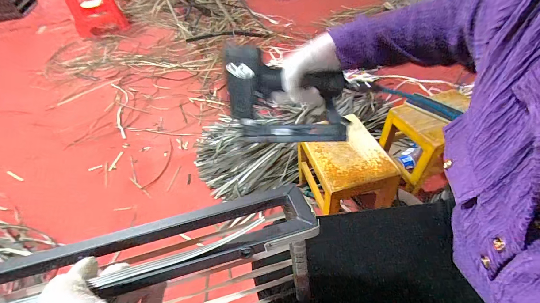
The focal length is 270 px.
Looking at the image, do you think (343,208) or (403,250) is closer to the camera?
(403,250)

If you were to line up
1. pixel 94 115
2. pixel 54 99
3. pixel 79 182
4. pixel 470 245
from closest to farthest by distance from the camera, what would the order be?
1. pixel 470 245
2. pixel 79 182
3. pixel 94 115
4. pixel 54 99

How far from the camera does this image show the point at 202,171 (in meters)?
1.040

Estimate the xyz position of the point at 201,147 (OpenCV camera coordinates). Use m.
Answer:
(-0.284, -0.017, 1.113)

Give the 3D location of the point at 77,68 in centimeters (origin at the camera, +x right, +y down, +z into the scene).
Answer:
(-137.2, -59.1, 194.3)

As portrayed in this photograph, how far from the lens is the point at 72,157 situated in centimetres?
122.7

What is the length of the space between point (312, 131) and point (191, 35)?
2.148 metres

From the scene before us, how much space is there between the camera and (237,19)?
2230 mm

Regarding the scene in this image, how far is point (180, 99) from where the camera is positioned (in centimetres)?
154.3

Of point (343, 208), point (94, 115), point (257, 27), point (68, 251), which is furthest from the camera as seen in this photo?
point (257, 27)

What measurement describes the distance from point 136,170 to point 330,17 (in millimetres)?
1914

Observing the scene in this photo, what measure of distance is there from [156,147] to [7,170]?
2.140 feet

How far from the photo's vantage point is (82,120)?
1463 mm

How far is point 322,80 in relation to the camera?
16.69 inches

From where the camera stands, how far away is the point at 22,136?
54.60 inches

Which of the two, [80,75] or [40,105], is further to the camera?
[80,75]

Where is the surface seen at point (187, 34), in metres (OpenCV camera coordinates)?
(-0.672, -0.958, 2.205)

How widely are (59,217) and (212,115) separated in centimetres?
73.9

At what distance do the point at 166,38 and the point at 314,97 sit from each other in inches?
84.83

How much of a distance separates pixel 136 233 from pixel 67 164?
4.105 feet

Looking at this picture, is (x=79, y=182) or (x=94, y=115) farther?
(x=94, y=115)

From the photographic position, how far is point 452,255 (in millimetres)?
388

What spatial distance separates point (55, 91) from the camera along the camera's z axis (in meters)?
1.735
